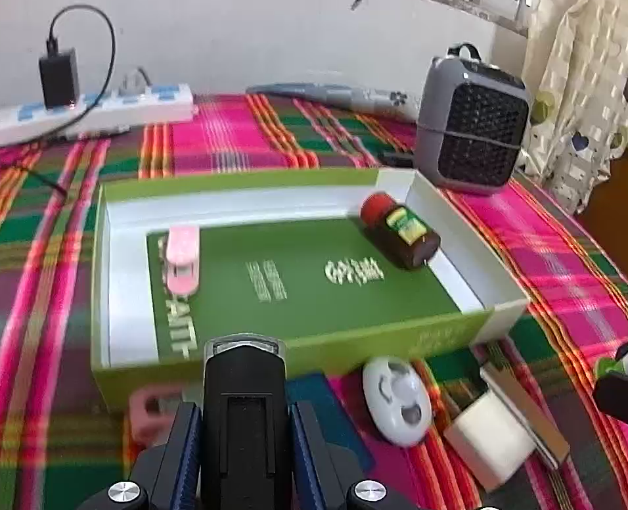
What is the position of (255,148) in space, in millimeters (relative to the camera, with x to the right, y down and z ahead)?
(-56, -109, 397)

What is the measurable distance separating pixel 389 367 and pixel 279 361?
0.280 feet

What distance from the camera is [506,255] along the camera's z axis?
0.32m

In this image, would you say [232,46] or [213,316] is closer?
[213,316]

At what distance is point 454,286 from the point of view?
275 mm

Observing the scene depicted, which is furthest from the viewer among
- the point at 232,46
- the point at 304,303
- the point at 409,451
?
the point at 232,46

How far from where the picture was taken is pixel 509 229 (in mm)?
365

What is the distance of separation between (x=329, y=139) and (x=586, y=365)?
33.9 centimetres

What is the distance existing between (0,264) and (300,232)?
0.21 meters

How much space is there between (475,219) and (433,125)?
0.305 feet

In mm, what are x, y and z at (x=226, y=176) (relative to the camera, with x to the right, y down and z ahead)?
(-57, -54, 267)

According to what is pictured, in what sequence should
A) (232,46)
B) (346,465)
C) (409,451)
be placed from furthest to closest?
(232,46) > (409,451) > (346,465)

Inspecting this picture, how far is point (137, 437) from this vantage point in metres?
0.14

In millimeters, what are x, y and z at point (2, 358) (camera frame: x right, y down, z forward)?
(-162, 51, 162)

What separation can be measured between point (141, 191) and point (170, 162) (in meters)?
0.10

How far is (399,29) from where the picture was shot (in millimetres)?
668

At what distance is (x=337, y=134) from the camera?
0.46 meters

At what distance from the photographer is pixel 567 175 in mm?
899

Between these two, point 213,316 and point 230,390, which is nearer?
point 230,390

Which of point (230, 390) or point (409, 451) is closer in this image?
point (230, 390)

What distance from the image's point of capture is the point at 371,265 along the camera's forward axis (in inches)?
10.69

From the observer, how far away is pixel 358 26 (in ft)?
2.12

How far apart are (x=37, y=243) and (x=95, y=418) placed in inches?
5.90
